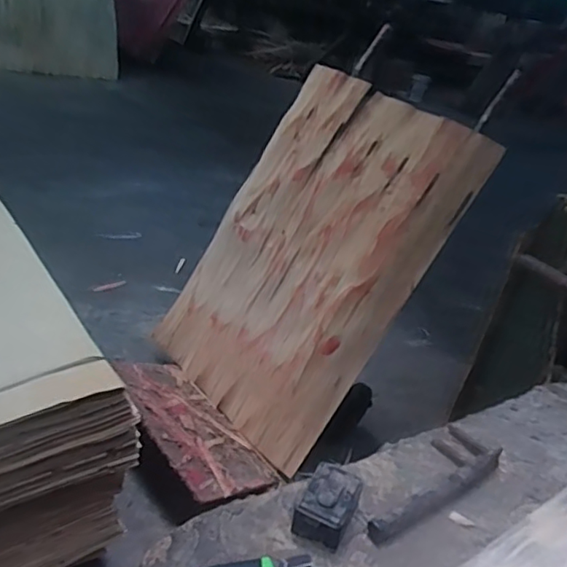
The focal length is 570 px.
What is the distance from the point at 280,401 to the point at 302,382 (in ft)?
0.36

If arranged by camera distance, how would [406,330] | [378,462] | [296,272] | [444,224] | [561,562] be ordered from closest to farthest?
1. [561,562]
2. [378,462]
3. [444,224]
4. [296,272]
5. [406,330]

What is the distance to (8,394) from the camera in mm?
1111

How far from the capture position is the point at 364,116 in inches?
77.39

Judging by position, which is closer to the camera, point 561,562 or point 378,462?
point 561,562

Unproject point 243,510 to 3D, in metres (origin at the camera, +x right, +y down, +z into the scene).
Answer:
(-0.063, 0.352, 0.876)

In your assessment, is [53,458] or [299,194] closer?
[53,458]

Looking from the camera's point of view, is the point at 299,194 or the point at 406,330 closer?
the point at 299,194

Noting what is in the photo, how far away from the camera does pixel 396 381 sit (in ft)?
8.10

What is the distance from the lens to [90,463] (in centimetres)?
123.5

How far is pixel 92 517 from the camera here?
4.365 ft

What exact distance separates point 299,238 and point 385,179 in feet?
1.21

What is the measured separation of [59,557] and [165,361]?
0.92m

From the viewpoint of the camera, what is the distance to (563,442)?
3.624ft

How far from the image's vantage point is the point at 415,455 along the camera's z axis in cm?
104.2

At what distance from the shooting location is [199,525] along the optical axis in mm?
843

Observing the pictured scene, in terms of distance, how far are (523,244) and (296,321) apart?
32.26 inches

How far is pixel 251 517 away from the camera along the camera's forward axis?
867 millimetres

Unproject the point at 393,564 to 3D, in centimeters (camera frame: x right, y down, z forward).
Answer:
(16.1, 41.3, 83.2)

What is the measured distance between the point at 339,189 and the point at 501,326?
0.75m

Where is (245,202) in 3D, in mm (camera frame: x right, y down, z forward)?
(-146, -311, 2162)

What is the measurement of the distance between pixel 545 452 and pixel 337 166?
1.21m

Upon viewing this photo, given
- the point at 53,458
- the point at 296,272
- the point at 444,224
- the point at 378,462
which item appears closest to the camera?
the point at 378,462
